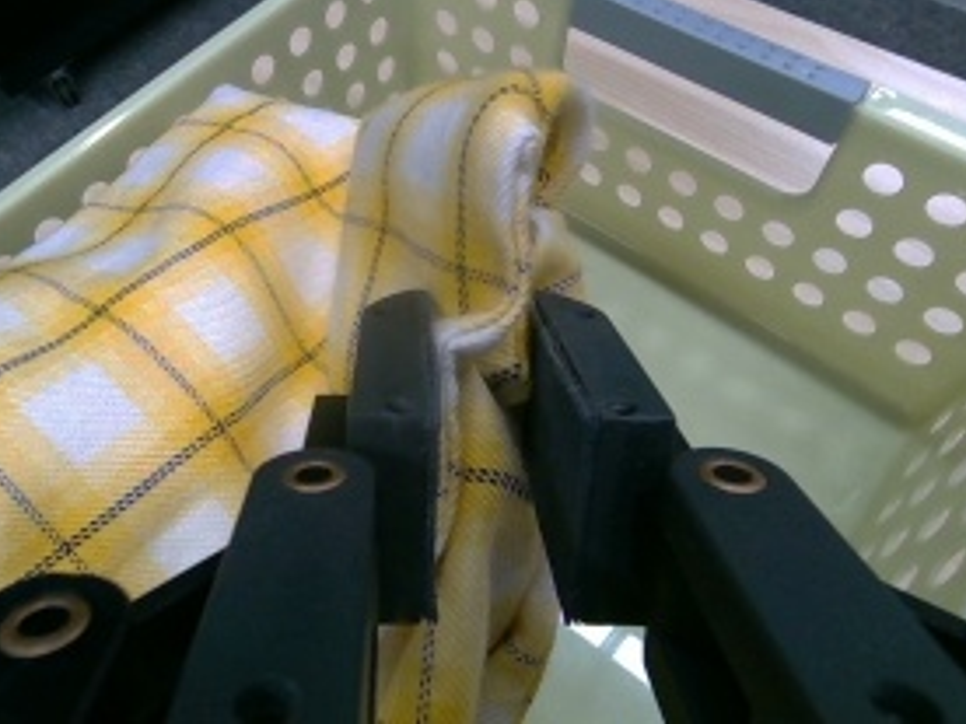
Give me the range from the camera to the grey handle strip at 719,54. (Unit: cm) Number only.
18.7
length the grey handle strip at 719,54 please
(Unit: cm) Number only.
7.6
